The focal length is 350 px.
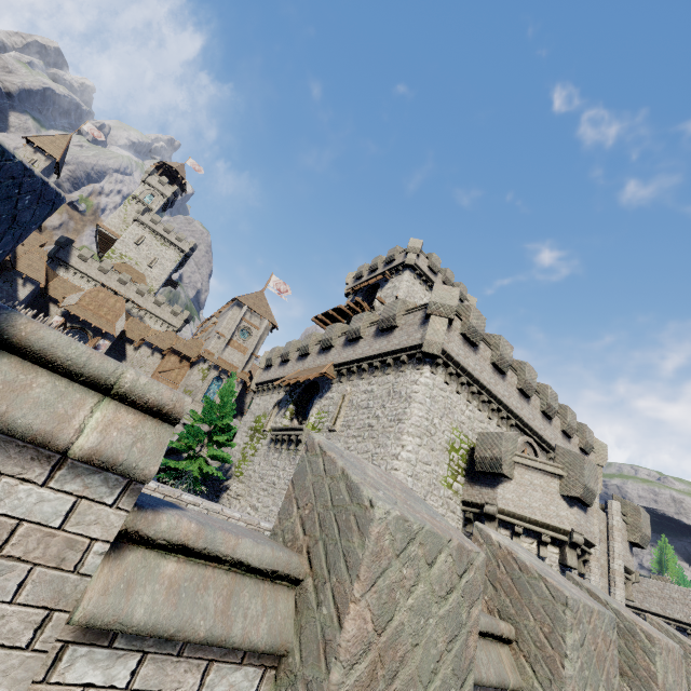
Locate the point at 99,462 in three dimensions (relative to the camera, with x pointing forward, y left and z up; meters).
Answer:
(1.74, 1.24, -0.59)

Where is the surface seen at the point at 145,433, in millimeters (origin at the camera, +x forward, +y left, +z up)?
(1965, 1139, -500)

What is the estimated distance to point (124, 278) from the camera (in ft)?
184

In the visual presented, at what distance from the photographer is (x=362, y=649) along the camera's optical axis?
200 cm

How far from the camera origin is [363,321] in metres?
21.8

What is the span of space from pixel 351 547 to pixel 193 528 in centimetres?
100

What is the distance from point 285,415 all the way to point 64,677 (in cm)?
2299

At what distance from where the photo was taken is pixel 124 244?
62531 mm

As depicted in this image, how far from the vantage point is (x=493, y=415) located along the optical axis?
63.2ft

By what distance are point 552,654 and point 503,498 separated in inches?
509

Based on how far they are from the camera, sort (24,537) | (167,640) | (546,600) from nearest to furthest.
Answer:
(24,537)
(167,640)
(546,600)

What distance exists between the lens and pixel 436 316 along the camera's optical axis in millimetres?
17234

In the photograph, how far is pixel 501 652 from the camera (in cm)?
364

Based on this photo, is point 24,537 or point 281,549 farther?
point 281,549

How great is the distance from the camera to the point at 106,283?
2163 inches

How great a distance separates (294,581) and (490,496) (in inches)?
606

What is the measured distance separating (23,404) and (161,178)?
8490 centimetres

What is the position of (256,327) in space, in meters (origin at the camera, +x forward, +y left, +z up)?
(46.94, 12.10, 2.42)

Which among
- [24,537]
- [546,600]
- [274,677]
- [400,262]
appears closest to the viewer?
[24,537]

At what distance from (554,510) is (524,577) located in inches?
524

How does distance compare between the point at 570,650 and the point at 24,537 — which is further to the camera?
the point at 570,650

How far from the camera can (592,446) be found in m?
25.1

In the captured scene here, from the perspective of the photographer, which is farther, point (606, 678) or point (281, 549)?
point (606, 678)
